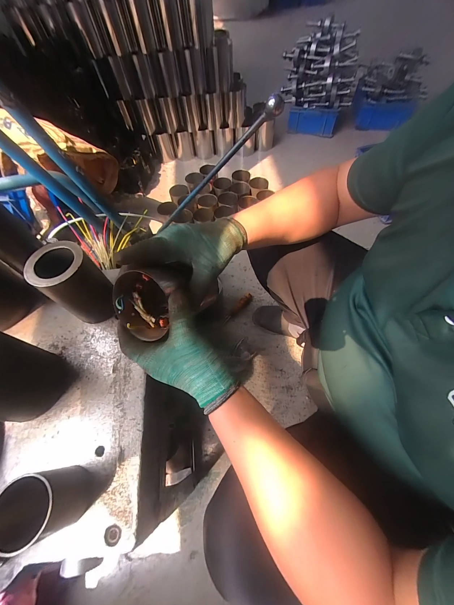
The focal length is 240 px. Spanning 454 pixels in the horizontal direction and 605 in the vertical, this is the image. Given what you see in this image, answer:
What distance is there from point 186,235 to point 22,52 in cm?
143.3

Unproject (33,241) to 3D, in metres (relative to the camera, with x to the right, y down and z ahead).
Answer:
(-0.335, -0.105, 0.418)

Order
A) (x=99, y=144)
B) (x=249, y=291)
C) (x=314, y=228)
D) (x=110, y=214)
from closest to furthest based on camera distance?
(x=314, y=228) < (x=110, y=214) < (x=249, y=291) < (x=99, y=144)

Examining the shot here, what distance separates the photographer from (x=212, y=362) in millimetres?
278

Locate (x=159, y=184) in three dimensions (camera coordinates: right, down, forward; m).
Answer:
(-0.395, -0.693, 1.411)

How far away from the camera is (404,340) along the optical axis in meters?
0.253

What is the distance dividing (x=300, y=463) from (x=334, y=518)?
0.050 meters

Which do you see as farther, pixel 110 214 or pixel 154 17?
pixel 154 17

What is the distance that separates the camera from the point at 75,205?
550mm

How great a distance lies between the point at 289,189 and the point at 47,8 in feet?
4.804

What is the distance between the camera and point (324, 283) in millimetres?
491

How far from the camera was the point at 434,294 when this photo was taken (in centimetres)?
22.0

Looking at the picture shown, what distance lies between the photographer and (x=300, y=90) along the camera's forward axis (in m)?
1.337

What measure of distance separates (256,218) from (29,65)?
53.50 inches

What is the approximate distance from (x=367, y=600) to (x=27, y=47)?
1.852 meters

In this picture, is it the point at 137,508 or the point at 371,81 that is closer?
the point at 137,508

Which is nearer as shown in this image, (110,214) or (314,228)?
(314,228)

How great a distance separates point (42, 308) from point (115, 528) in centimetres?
40.1

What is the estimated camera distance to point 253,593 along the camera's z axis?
0.913 ft

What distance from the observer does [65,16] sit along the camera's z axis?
3.368 ft

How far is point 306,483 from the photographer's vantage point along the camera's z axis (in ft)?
0.798

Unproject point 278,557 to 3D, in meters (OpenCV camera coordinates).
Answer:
(0.050, 0.246, 0.232)

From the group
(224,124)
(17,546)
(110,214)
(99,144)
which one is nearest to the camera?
(17,546)
